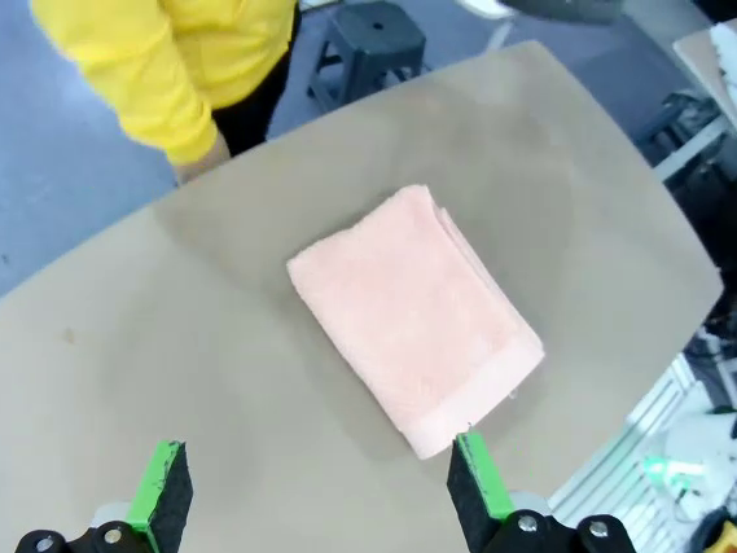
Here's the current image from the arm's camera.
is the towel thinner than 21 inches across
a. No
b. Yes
b
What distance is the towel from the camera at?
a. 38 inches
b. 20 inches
b
